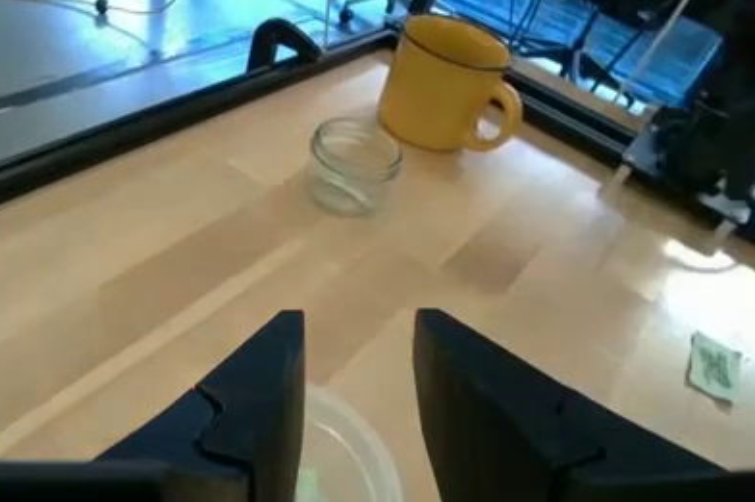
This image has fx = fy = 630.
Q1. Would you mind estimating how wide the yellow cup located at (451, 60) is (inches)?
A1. Best guess: 4.9 in.

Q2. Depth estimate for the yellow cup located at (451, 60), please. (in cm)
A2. About 54.3 cm from the camera.

